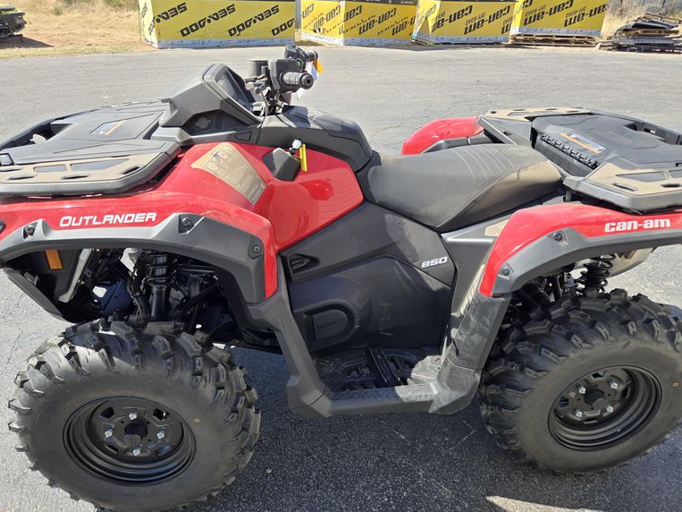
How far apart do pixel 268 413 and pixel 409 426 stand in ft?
2.22

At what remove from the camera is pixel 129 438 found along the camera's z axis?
1969 millimetres

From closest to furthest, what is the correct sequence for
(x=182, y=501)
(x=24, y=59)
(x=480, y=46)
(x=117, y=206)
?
(x=117, y=206) → (x=182, y=501) → (x=24, y=59) → (x=480, y=46)

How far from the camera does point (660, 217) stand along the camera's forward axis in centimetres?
182

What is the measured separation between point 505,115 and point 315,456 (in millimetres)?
2038

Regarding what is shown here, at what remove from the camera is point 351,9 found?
50.9 ft

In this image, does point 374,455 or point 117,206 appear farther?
point 374,455

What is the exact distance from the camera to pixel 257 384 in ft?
8.98

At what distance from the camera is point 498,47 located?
16.4 m

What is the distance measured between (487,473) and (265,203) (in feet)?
4.82

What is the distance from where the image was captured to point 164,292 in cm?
211

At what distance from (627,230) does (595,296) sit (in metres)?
0.34

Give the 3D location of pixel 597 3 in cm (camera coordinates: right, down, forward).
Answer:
(843, -830, 1724)

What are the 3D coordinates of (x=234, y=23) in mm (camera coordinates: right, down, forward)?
(-3002, -6546, 14872)

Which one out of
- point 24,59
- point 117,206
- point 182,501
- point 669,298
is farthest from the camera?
point 24,59

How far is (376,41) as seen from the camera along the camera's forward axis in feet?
53.1

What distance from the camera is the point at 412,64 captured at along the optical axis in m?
12.2

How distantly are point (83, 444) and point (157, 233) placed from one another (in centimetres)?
95

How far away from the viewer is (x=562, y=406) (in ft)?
7.02

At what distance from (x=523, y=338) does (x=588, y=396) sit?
1.37 feet

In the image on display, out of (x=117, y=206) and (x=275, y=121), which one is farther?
(x=275, y=121)

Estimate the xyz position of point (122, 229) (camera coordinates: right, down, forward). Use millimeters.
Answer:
(-662, -80, 1598)

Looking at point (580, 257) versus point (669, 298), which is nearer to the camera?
point (580, 257)
